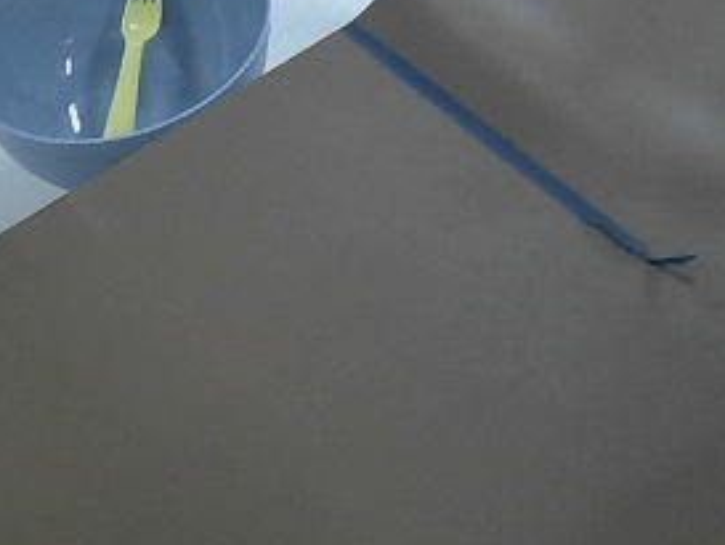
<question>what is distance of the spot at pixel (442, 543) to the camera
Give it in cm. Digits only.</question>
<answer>51.7</answer>
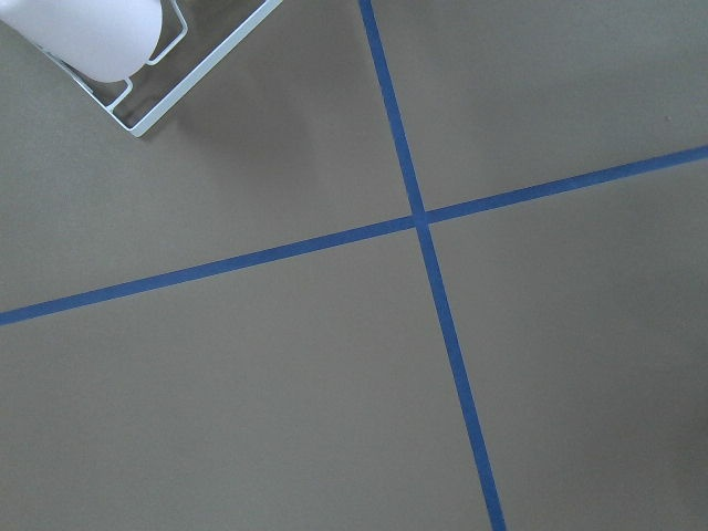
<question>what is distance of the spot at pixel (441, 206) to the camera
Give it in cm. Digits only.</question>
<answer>39.9</answer>
